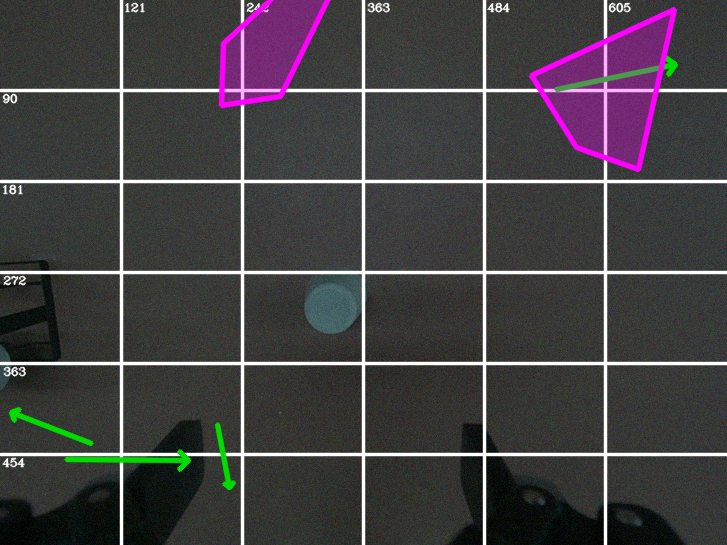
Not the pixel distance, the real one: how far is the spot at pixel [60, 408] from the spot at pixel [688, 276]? 0.83 metres.
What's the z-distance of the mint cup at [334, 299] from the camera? 0.47 metres.
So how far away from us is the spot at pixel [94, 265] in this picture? 0.55 metres.
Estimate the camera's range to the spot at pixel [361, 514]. 0.59 metres.
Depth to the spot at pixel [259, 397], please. 0.57 metres.
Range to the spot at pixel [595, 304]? 0.55 metres.
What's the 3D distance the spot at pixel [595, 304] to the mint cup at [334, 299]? 0.33 metres.
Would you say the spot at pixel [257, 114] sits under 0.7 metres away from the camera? Yep.
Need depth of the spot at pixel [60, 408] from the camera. 0.58 metres.
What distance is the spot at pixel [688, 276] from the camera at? 0.54 metres.
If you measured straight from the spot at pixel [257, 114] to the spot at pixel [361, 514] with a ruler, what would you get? 0.54 metres.
